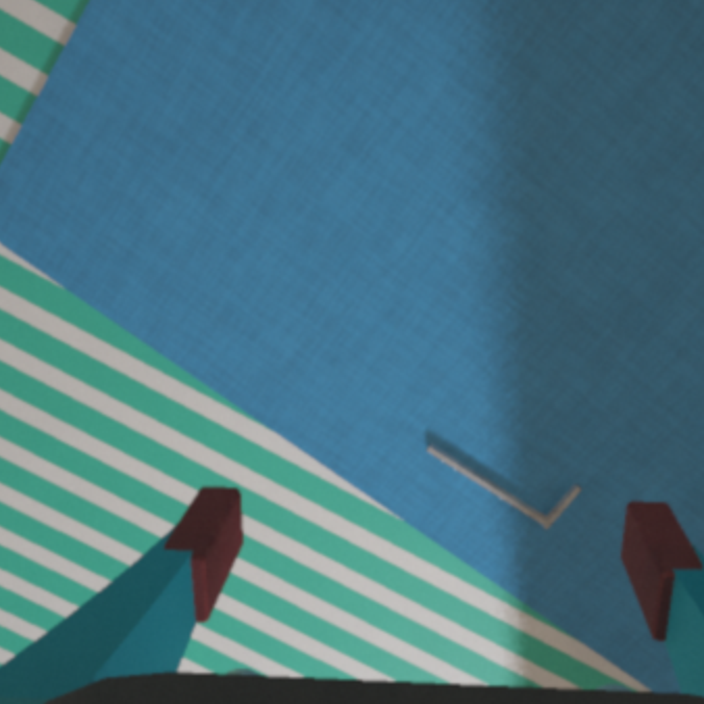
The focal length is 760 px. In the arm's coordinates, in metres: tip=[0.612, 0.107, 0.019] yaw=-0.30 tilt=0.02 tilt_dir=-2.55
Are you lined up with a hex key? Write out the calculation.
Hex key: at (503, 492)
Spot straight below the gripper: (440, 355)
Gap right in the picture ~ 0.020 m
Gap up in the picture ~ -0.044 m
Picture right, in the arm's axes = (cos(yaw), sin(yaw)) = (cos(-0.30), sin(-0.30)) = (0.955, -0.296)
Picture up, in the arm's axes = (-sin(yaw), cos(yaw)) = (0.296, 0.955)
Move = gap right * picture right + gap up * picture up = 0.020 * (0.955, -0.296) + (-0.044) * (0.296, 0.955) = (0.006, -0.048) m
Target = tip + move = (0.612, 0.107) + (0.006, -0.048) = (0.618, 0.059) m
Length of the move = sqrt(0.006**2 + (-0.048)**2) = 0.048 m
Lined up (within 0.02 m)? 0.048 >= 0.02, so no
